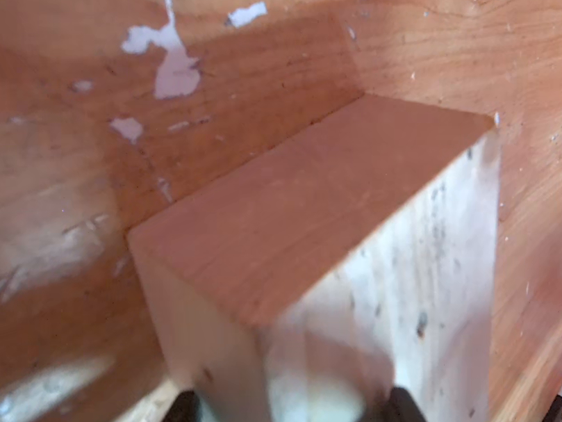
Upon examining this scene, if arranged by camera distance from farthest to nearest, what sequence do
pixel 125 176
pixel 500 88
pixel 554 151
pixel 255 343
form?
pixel 554 151 → pixel 500 88 → pixel 125 176 → pixel 255 343

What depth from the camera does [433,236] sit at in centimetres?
9.5

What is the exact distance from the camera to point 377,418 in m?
0.097

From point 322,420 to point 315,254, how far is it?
0.026m

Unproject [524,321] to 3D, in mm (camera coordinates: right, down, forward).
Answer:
(163, 67, 321)

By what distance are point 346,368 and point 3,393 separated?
2.29 inches

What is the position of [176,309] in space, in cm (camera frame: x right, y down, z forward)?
(-1.8, 1.6, 8.6)

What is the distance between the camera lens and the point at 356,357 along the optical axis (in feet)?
0.278

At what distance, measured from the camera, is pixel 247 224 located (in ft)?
0.285

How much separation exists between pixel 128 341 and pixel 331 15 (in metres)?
0.085

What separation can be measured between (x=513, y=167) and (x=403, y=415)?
186 mm

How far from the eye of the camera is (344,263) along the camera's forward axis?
0.075 m

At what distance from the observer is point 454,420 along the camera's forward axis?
0.429ft

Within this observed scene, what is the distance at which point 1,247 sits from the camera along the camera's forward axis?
77 mm

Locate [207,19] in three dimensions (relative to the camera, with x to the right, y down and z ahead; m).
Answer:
(-0.015, -0.036, 0.090)

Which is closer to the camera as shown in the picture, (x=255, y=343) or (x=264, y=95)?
(x=255, y=343)

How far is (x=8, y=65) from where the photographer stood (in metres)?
0.069

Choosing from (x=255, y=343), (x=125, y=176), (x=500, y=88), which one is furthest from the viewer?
(x=500, y=88)

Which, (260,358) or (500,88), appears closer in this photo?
(260,358)

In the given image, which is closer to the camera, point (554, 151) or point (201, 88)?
point (201, 88)

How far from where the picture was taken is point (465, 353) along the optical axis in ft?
0.409

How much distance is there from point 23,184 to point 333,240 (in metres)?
0.051

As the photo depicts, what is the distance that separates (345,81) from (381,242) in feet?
0.192
